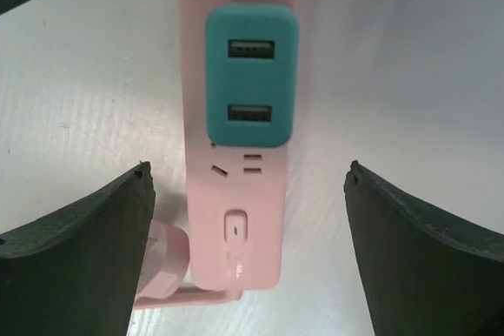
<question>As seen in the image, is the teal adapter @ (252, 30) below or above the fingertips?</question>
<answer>Above.</answer>
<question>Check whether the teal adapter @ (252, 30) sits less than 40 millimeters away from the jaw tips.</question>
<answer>No.</answer>
